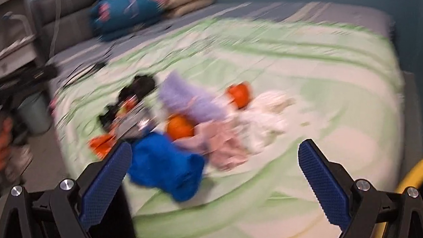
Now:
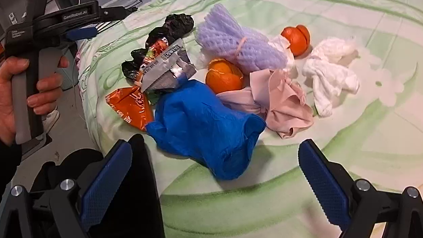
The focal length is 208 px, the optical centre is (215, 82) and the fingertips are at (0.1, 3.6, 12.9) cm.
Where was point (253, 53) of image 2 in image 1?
[201, 109]
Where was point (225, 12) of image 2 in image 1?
[179, 77]
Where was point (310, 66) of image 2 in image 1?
[244, 117]
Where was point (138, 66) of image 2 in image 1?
[111, 119]
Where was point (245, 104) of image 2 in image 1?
[194, 148]
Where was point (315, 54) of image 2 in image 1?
[252, 106]
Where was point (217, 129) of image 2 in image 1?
[174, 166]
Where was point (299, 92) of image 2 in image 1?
[233, 137]
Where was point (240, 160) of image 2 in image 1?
[191, 188]
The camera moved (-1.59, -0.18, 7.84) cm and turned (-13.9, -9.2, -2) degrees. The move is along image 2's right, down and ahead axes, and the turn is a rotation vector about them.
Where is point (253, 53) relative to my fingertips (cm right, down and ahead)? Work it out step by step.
In image 1: (201, 109)
Lens distortion: too large to triangulate
Estimated depth ~ 23.2 cm
Right of the camera = (x - centre x) * depth / focal length = (253 - 215) * 23.2 / 208 = 4.2 cm
Down from the camera = (y - centre y) * depth / focal length = (53 - 82) * 23.2 / 208 = -3.2 cm
Offset = (right, down, depth) - fingertips = (4.2, -3.2, 23.2) - (0.1, 3.6, 12.9) = (4.1, -6.8, 10.3) cm
Would closing now pinch that exact spot? no
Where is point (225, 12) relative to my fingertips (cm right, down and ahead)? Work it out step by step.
In image 1: (179, 77)
Lens distortion: too large to triangulate
Estimated depth ~ 27.0 cm
Right of the camera ~ 1.3 cm
Down from the camera ~ -9.4 cm
Offset = (right, down, depth) - fingertips = (1.3, -9.4, 27.0) - (0.1, 3.6, 12.9) = (1.2, -13.0, 14.1) cm
Would closing now pinch that exact spot? no
